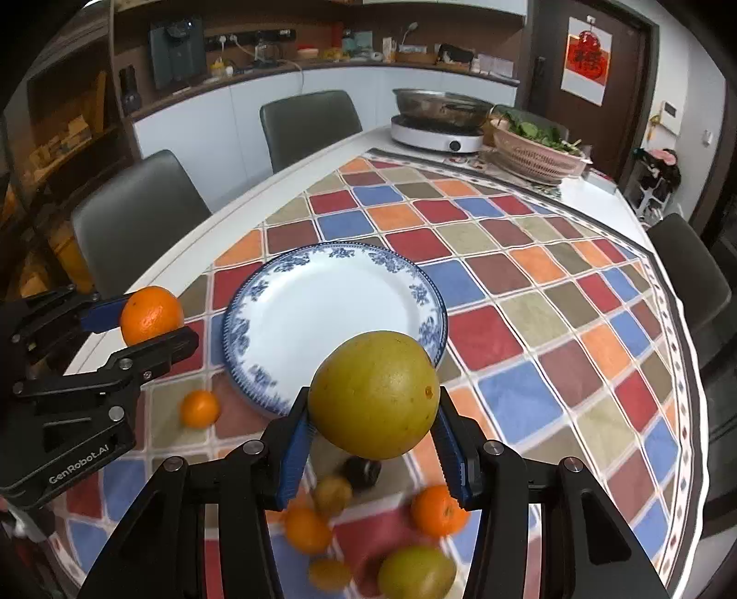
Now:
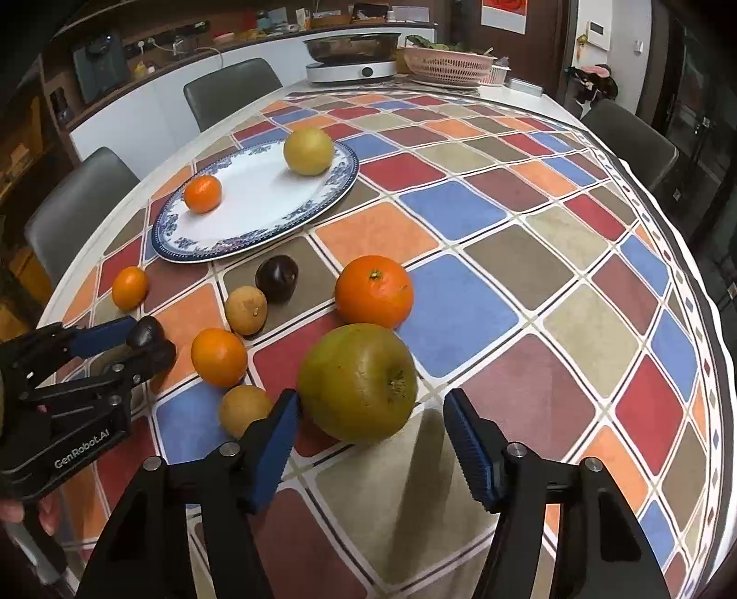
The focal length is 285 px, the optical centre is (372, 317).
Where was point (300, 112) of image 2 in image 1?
[382, 189]
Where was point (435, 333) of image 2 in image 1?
[474, 532]
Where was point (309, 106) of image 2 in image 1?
[393, 181]
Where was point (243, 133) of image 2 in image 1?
[321, 201]
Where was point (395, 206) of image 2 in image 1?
[472, 393]
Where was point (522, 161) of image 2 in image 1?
[592, 323]
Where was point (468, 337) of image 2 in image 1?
hidden
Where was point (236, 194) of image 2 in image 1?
[316, 318]
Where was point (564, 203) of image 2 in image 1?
[615, 388]
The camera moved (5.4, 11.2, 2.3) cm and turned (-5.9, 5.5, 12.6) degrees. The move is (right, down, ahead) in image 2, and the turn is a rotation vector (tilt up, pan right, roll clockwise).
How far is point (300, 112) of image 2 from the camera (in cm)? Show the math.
In image 1: (382, 189)
Lens distortion: too large to triangulate
Depth ≈ 40.5 cm
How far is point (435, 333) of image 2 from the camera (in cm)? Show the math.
In image 1: (474, 532)
Lens distortion: too large to triangulate
Depth ≈ 15.2 cm
